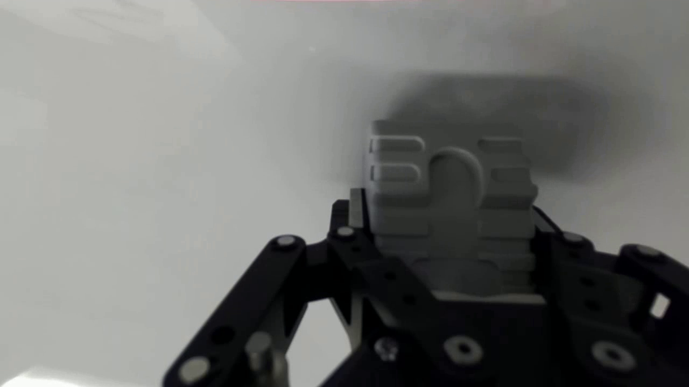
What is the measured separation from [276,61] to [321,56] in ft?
0.071

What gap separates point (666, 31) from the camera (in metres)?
0.179

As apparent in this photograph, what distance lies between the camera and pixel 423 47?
0.183 meters

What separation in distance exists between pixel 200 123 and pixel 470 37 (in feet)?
0.448

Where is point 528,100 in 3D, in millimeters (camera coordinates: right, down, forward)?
(90, -46, 193)

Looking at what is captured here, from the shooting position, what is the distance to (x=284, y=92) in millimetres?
191

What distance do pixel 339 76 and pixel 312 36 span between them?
0.070 ft

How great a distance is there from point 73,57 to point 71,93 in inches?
0.68

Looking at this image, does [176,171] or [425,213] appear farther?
[176,171]

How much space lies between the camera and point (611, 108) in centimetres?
19.5

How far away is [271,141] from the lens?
201 mm

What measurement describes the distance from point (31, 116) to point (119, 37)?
0.062 metres

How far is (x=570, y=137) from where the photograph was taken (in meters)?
0.202

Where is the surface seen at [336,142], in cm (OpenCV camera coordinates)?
(-0.4, -2.7, 20.1)

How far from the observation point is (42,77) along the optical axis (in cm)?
18.7

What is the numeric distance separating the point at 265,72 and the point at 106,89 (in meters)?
0.078

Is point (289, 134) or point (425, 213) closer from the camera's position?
point (425, 213)

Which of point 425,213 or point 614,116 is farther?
point 614,116

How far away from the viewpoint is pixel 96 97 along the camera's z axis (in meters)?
0.191

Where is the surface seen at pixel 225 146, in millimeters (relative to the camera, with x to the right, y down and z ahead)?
(-62, -25, 203)

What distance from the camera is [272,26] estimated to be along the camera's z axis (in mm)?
179
